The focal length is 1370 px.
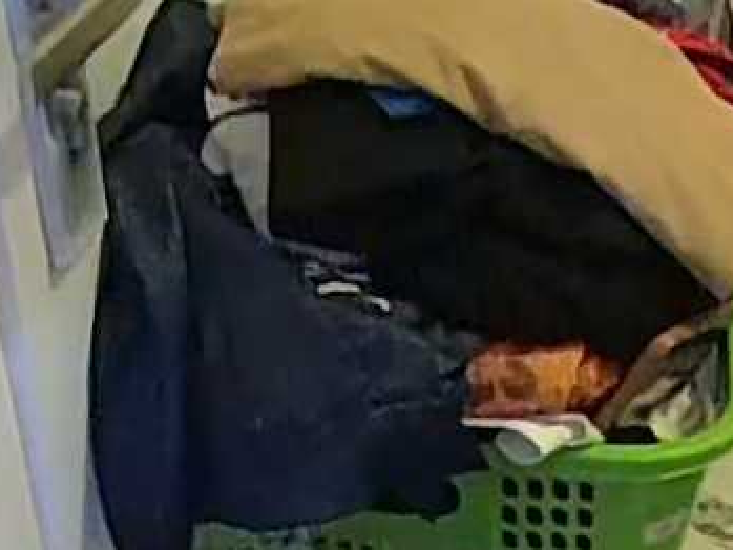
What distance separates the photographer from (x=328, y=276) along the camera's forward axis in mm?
761

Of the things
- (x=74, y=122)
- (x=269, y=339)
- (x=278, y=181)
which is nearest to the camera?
(x=74, y=122)

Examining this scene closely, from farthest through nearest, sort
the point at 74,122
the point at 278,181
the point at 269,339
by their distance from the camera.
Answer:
the point at 278,181 > the point at 269,339 > the point at 74,122

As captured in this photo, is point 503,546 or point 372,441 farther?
point 503,546

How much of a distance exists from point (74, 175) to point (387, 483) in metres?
0.234

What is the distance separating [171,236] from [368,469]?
0.162 metres

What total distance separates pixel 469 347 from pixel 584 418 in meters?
0.077

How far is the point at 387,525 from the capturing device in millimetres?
823

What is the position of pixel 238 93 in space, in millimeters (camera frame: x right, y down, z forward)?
(-74, -106, 810)

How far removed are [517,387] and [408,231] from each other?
106mm

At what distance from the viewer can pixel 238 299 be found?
0.721m

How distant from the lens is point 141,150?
799 mm

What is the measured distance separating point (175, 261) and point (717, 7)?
2.317 ft

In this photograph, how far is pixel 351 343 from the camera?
70.5cm

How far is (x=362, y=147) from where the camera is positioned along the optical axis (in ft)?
2.497

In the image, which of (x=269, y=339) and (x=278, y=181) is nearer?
(x=269, y=339)

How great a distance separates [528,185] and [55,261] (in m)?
0.258

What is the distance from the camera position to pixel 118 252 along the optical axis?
69.0cm

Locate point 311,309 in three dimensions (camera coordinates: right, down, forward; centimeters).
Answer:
(-2.8, 1.8, 72.0)

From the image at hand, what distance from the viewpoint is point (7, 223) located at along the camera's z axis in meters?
0.634

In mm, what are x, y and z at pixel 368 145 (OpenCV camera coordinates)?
(1, -72, 761)

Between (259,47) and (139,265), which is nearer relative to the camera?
(139,265)

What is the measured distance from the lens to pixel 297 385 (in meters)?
0.702
